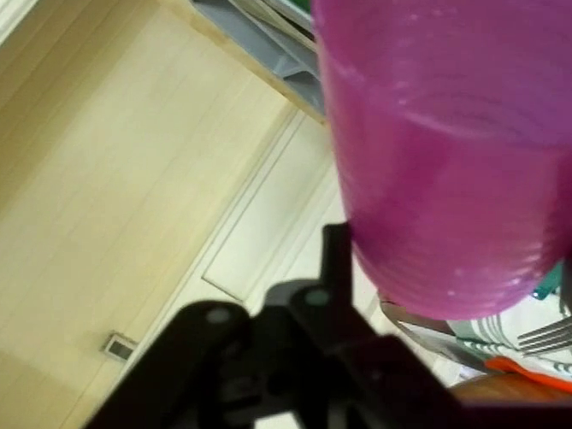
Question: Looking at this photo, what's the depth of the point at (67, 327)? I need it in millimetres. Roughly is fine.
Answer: The depth at the point at (67, 327) is 2654 mm.

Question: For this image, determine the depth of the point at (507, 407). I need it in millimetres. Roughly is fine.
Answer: The point at (507, 407) has a depth from the camera of 95 mm.

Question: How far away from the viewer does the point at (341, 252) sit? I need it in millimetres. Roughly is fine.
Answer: The range from the camera to the point at (341, 252) is 144 mm.

